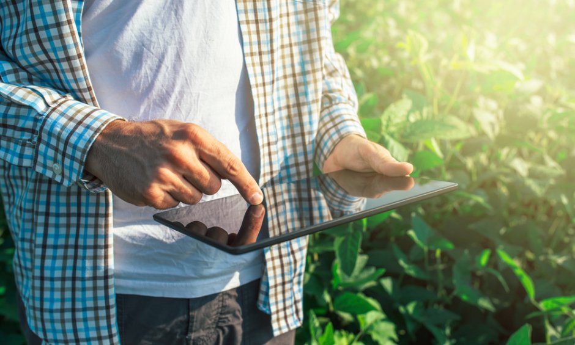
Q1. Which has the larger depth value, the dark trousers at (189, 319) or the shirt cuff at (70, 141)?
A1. the dark trousers

